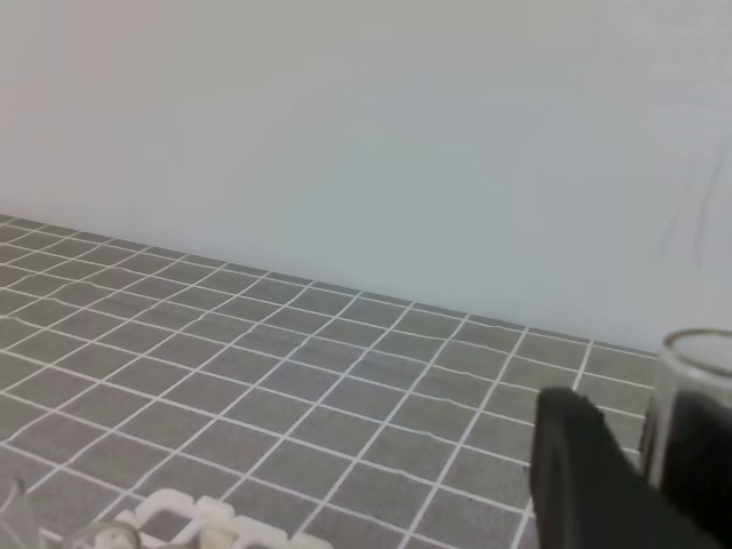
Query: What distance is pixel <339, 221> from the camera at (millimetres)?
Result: 602 mm
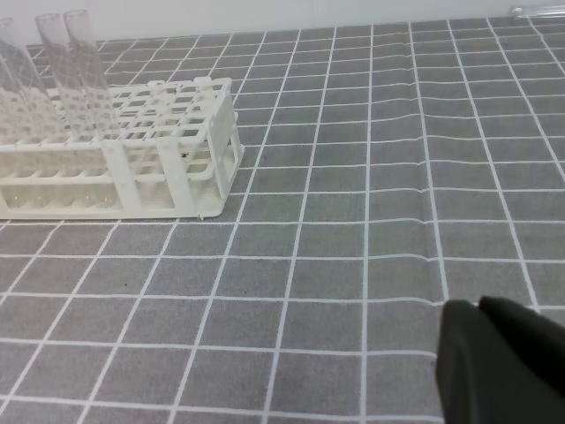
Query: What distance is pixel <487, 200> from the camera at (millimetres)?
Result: 391 mm
